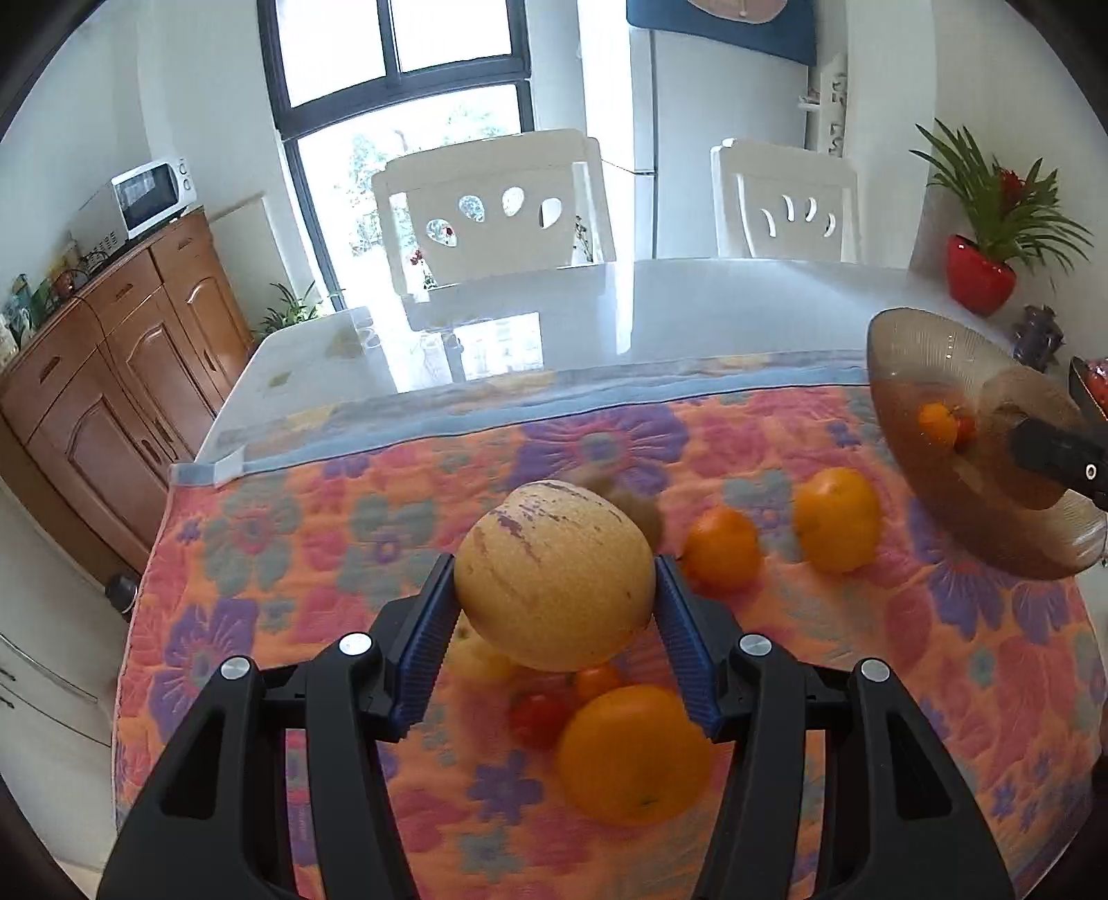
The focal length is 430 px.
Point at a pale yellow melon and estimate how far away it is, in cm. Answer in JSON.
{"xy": [555, 573], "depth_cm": 9.4}
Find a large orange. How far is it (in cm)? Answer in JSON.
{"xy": [836, 507], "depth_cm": 17.7}
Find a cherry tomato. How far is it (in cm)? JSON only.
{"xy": [537, 716], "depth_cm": 15.2}
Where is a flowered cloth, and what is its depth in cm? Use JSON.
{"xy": [267, 567], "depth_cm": 22.3}
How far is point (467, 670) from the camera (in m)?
0.16
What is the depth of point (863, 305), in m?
0.43
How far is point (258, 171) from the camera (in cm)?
110.6
